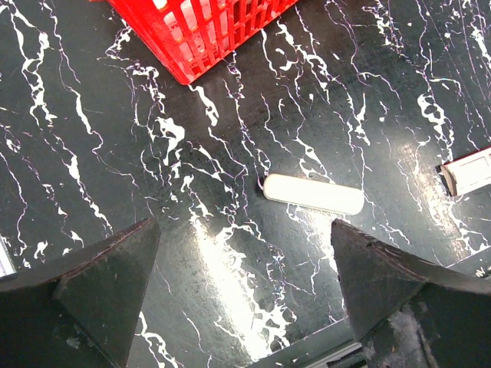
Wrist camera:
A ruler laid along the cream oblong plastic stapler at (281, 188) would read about 10.3 centimeters.
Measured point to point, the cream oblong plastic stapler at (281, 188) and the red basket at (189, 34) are 16.8 centimeters apart.
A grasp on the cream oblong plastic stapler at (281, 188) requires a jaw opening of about 2.7 centimeters.
